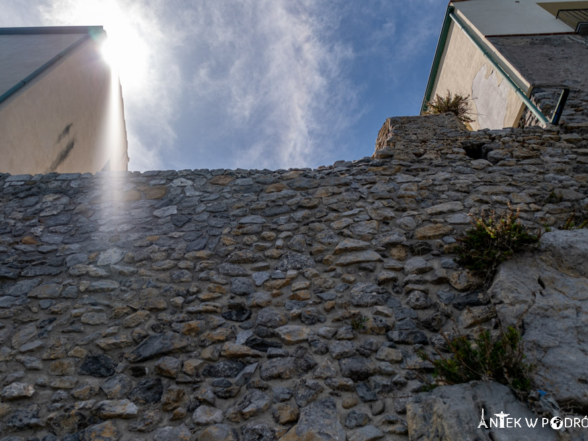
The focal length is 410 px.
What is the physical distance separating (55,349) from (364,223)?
2.57m

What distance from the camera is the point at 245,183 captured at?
14.3ft

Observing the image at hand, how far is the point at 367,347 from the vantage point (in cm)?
264

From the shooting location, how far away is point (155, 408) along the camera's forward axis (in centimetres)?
241

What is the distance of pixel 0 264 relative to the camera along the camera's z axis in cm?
354

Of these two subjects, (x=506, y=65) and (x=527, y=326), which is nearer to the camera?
(x=527, y=326)

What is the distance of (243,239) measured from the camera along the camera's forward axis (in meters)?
3.65

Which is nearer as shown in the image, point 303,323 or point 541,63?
point 303,323

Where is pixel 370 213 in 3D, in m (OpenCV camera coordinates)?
(0.70, -0.07, 3.74)

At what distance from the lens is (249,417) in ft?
7.55

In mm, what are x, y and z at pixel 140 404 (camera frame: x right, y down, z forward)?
(-917, 1103, 2428)

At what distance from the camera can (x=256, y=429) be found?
7.31ft

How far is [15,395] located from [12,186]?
2757mm

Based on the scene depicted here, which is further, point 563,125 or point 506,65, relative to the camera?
point 506,65

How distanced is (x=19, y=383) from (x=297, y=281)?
1973mm

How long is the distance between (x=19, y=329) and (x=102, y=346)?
0.74 meters

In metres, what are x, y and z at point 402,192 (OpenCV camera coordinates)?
(1.03, -0.26, 3.93)

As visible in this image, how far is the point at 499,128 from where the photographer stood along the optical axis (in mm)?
5827

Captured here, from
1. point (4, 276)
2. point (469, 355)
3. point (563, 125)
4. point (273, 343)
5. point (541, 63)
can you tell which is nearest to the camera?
point (469, 355)

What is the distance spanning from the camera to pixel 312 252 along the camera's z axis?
344 centimetres

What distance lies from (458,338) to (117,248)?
2.86 meters

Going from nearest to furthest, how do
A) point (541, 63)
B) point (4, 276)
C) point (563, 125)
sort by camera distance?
point (4, 276) → point (563, 125) → point (541, 63)

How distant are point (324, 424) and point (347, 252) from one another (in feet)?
4.77
